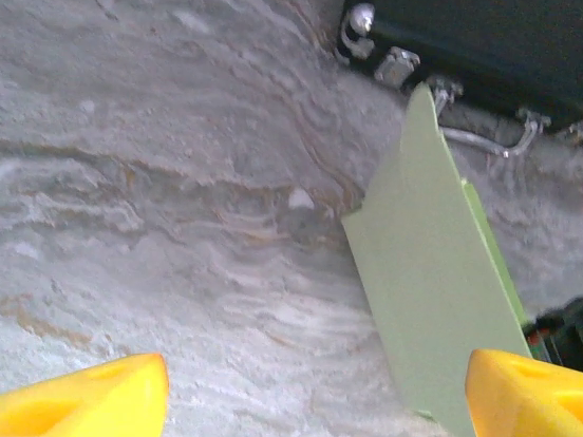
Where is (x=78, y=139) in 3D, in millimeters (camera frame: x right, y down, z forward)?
(-160, -59, 317)

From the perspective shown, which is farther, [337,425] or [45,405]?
[337,425]

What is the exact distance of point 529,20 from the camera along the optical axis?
0.35 meters

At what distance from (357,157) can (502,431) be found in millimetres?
303

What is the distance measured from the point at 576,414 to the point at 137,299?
28.4cm

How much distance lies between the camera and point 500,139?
0.40m

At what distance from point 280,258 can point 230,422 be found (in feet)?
0.41

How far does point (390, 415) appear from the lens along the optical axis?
319 mm

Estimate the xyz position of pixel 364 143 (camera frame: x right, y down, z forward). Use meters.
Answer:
(0.065, -0.067, 0.367)

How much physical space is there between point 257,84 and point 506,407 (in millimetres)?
328

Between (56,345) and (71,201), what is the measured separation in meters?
0.10

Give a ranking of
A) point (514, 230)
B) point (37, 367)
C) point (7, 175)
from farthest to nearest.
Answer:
point (514, 230) > point (7, 175) > point (37, 367)

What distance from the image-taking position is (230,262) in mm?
321

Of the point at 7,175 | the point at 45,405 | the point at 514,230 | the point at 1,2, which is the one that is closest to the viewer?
the point at 45,405

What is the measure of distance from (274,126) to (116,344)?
0.678ft

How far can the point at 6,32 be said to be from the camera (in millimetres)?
324

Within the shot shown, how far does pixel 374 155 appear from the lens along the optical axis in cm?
36.6

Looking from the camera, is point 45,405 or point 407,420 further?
point 407,420

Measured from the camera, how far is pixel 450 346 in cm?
22.3

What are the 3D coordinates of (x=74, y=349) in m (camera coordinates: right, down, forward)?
(-0.148, 0.090, 0.286)

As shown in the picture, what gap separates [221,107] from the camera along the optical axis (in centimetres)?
34.7

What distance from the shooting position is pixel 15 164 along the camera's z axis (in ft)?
1.00

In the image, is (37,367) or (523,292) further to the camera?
(523,292)
